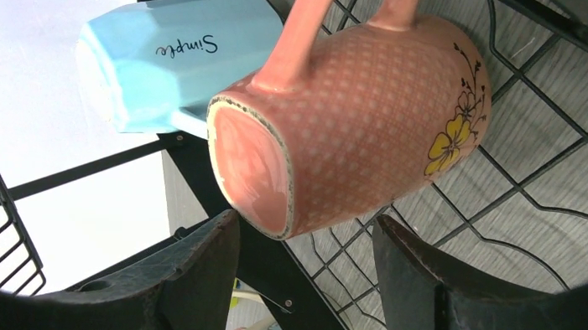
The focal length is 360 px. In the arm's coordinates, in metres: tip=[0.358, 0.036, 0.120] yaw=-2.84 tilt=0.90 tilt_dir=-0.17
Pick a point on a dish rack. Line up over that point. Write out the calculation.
Dish rack: at (517, 212)
Going straight down, the gripper lands at: (427, 159)
Error right in the picture ≈ 0.051 m
Error up in the picture ≈ -0.011 m
Picture right, in the arm's axes = (cos(yaw), sin(yaw)) = (cos(-2.84), sin(-2.84)) = (-0.955, -0.297)
Picture up, in the arm's axes = (-sin(yaw), cos(yaw)) = (0.297, -0.955)
Move = error right * picture right + error up * picture up = 0.051 * (-0.955, -0.297) + (-0.011) * (0.297, -0.955) = (-0.052, -0.005) m
Target = tip + move = (0.358, 0.036) + (-0.052, -0.005) = (0.306, 0.031) m
Distance to move = sqrt((-0.052)^2 + (-0.005)^2) = 0.052 m
Lined up already (within 0.02 m)? 0.052 >= 0.02, so no
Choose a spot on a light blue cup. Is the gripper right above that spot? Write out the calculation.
Light blue cup: at (164, 50)
Going straight down, the gripper lands at: (427, 159)
Error right in the picture ≈ -0.109 m
Error up in the picture ≈ 0.055 m
Picture right, in the arm's axes = (cos(yaw), sin(yaw)) = (cos(-2.84), sin(-2.84)) = (-0.955, -0.297)
Picture up, in the arm's axes = (-sin(yaw), cos(yaw)) = (0.297, -0.955)
Move = error right * picture right + error up * picture up = -0.109 * (-0.955, -0.297) + 0.055 * (0.297, -0.955) = (0.120, -0.020) m
Target = tip + move = (0.358, 0.036) + (0.120, -0.020) = (0.478, 0.016) m
Distance to move = sqrt(0.120^2 + (-0.020)^2) = 0.122 m
Lined up (within 0.02 m)? 0.122 >= 0.02, so no
